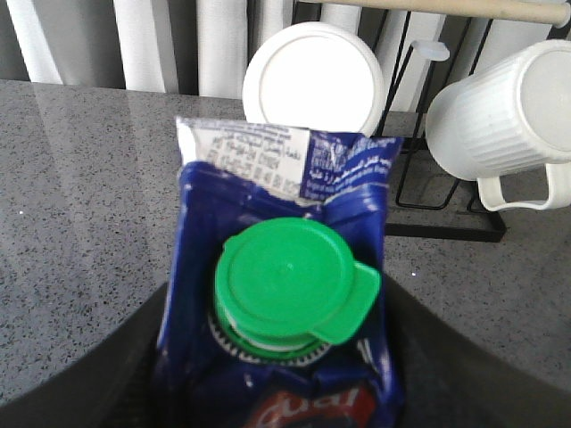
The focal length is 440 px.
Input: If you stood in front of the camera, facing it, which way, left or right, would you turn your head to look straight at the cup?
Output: left
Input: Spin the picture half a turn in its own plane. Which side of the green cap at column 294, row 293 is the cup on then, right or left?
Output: left
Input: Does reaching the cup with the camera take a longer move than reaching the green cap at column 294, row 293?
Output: yes
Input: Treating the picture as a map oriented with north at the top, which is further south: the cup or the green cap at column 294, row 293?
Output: the green cap
